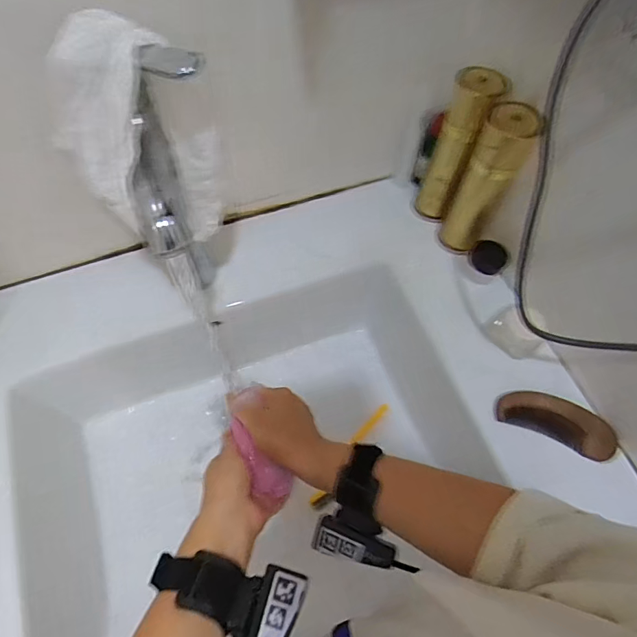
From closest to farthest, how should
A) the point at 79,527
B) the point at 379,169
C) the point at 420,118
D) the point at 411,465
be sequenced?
the point at 411,465 → the point at 79,527 → the point at 420,118 → the point at 379,169

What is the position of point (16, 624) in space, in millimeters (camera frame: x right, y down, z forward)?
(-265, 268, 385)

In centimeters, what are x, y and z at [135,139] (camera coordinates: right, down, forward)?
(-12.5, -12.3, 30.1)

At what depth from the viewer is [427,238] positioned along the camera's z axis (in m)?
0.573

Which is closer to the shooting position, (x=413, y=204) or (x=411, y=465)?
(x=411, y=465)

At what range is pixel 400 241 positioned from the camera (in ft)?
1.911

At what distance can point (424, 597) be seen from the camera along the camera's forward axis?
10.25 inches

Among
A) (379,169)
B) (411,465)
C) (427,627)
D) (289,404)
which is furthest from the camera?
(379,169)

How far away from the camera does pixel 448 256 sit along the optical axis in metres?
0.561

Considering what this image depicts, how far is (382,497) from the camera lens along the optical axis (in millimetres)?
350

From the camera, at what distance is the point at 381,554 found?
36.3cm

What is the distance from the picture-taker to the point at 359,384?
0.638 m

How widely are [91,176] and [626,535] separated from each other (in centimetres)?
42.1

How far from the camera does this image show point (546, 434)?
0.467 meters

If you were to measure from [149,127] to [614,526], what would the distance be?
0.418m

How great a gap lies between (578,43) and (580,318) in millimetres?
331

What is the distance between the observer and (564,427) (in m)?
0.468

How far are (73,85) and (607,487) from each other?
1.907ft

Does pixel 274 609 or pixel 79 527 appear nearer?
pixel 274 609

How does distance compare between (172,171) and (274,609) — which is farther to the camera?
(172,171)

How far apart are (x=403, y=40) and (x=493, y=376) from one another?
388mm

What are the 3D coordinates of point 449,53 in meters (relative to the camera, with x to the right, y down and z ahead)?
(0.145, -0.293, 0.486)

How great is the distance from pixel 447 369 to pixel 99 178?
15.30 inches
